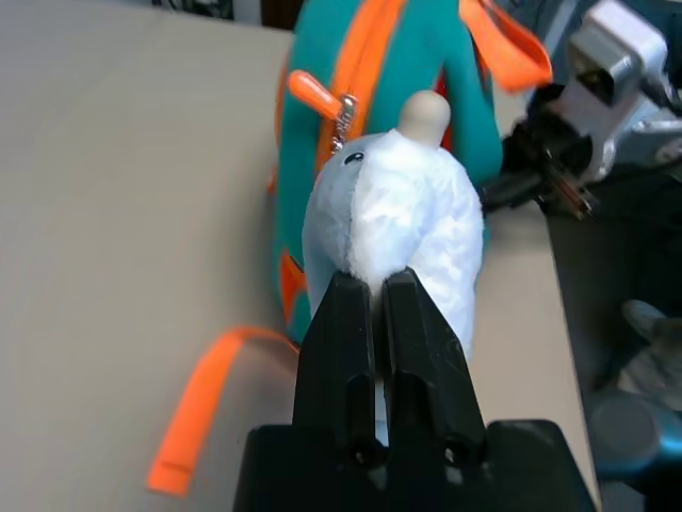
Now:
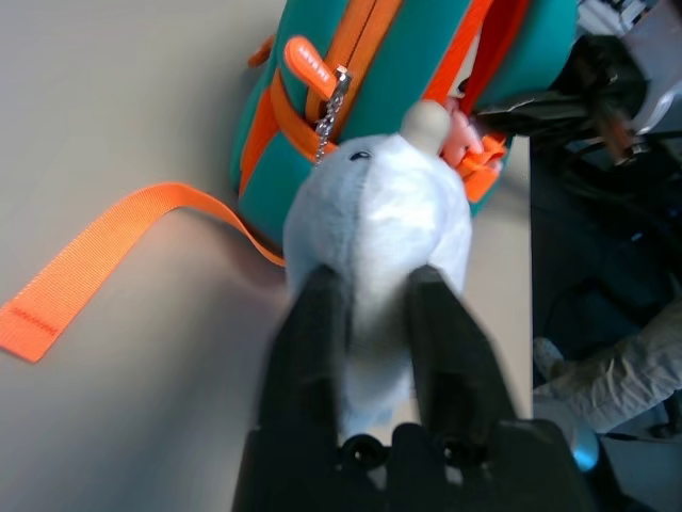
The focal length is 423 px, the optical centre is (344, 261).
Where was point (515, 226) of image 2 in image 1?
[535, 254]
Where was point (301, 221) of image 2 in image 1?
moved
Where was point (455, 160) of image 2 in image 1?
hidden
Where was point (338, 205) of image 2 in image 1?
moved
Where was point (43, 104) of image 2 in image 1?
[136, 293]
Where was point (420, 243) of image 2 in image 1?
moved
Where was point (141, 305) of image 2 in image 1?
[239, 432]
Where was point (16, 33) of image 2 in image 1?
[106, 243]
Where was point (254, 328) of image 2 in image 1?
hidden
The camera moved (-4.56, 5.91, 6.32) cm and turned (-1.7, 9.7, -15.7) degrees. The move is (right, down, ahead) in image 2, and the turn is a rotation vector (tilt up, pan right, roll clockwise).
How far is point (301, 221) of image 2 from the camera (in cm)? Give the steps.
In image 1: it moved, so can't triangulate
Depth ~ 12.4 cm
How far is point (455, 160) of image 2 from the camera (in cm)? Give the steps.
In image 1: hidden, so can't triangulate
Depth ~ 24.0 cm
